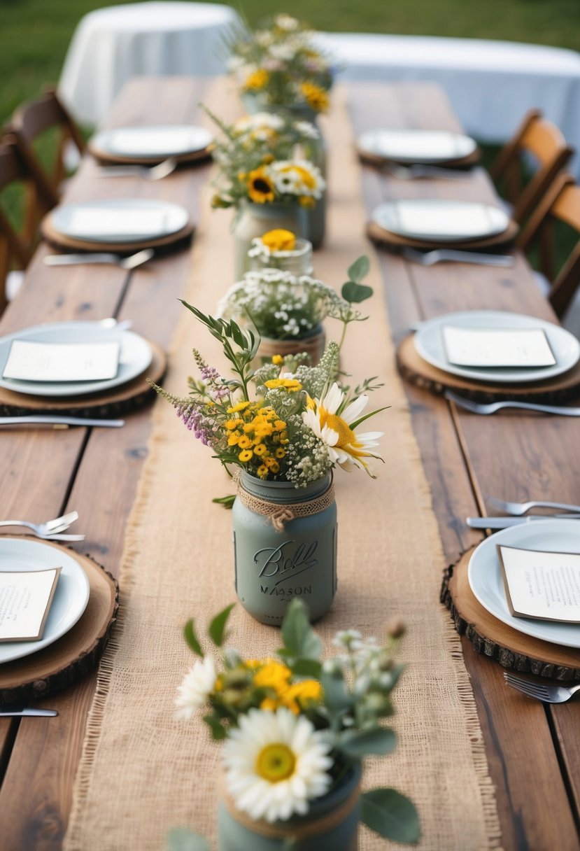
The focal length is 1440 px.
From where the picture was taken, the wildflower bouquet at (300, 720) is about 1.197 m away.
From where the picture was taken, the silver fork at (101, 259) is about 2.289 m away.
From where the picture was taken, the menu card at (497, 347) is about 1.962 m away.
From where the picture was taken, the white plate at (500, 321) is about 2.046 m away.
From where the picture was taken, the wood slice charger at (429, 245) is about 2.343 m away.
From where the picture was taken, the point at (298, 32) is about 2.644 m away.
